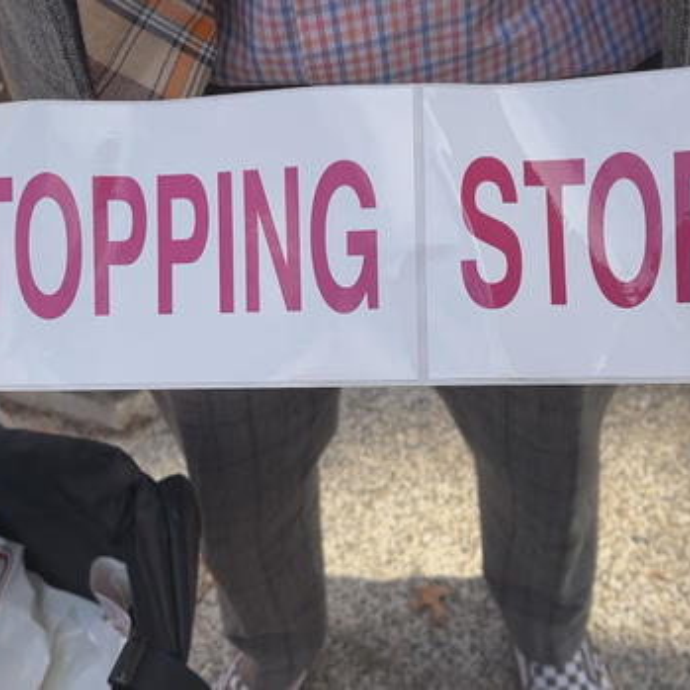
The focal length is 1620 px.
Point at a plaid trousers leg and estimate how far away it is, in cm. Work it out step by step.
Location: (536, 505)
Edge pixels: (524, 386), (552, 661)
Size in the image = √((552 - 524)² + (661 - 386)²) = 276 px
True size ≈ 31.7 cm
Distance from the camera = focal length · true size / size in the image = 1620 · 31.7 / 276 = 186.1 cm
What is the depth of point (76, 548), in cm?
153.9
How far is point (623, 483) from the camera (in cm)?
234.3
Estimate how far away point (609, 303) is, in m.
1.221
